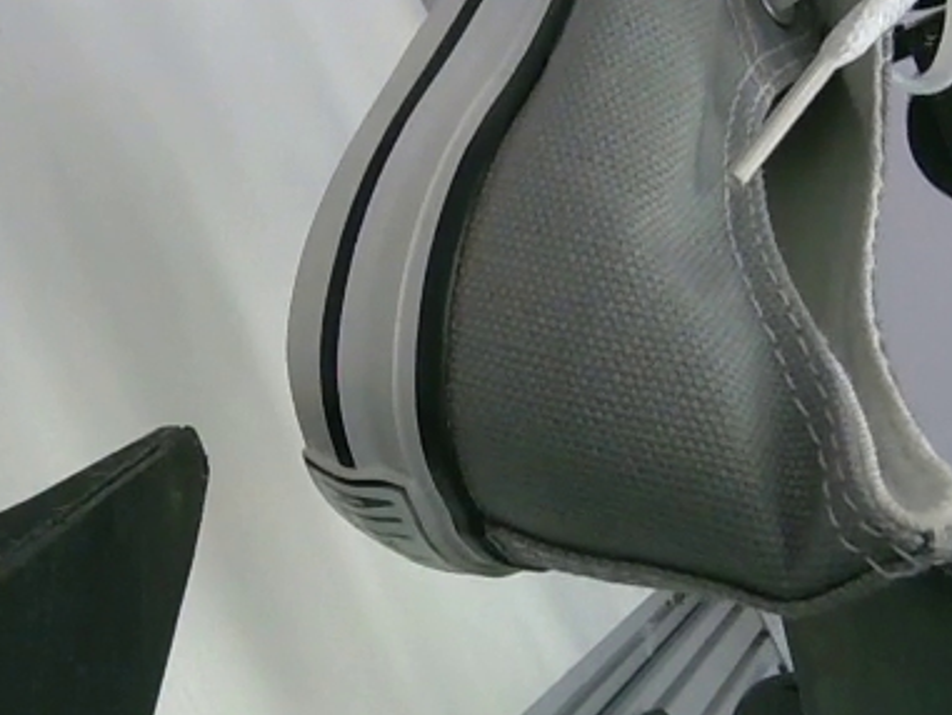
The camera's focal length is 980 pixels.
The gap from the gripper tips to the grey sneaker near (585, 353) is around 56 millimeters.
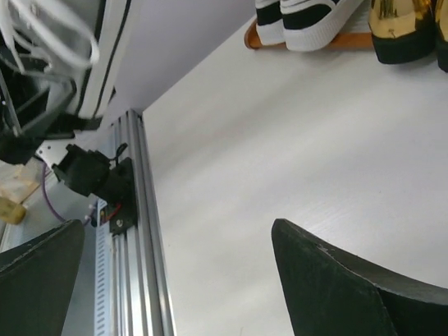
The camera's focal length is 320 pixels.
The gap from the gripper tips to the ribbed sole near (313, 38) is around 448 millimeters.
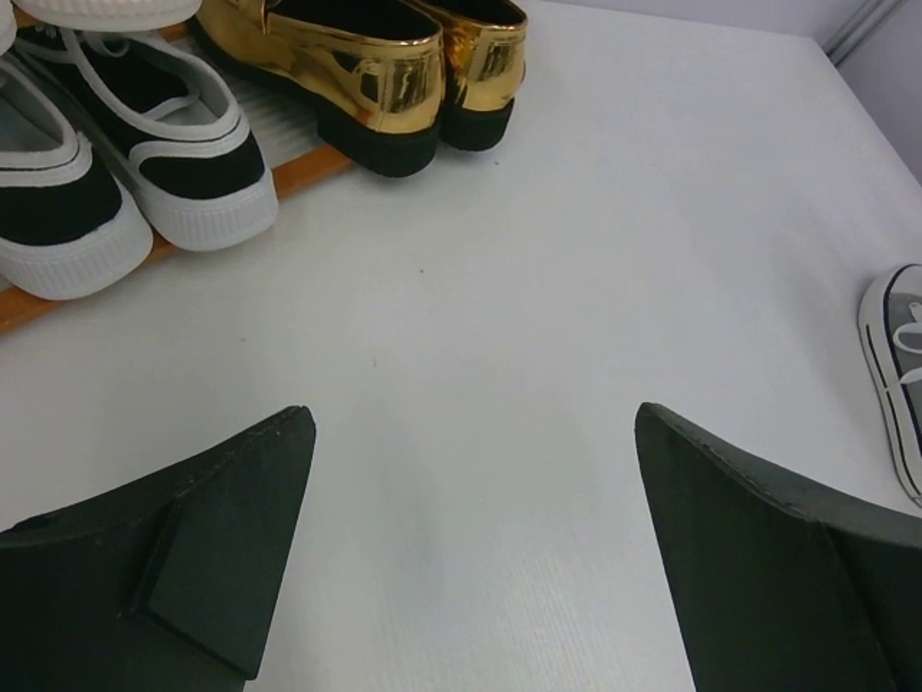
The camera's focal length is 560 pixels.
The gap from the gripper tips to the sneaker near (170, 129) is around 247 millimeters.
